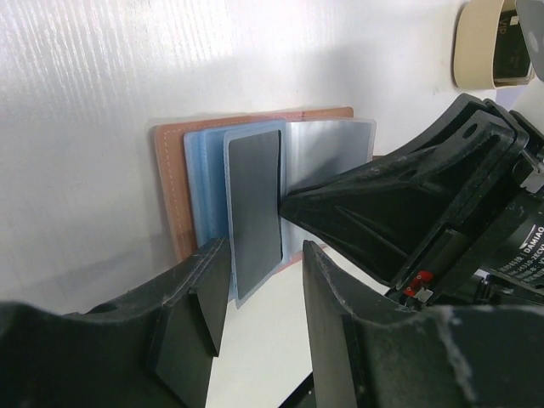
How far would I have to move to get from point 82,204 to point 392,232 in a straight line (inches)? 5.9 inches
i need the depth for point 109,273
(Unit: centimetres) 14.7 centimetres
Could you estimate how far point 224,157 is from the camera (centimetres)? 16.4 centimetres
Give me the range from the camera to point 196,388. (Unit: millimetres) 92 millimetres
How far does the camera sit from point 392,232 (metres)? 0.181 metres
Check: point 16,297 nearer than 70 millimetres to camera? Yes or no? No
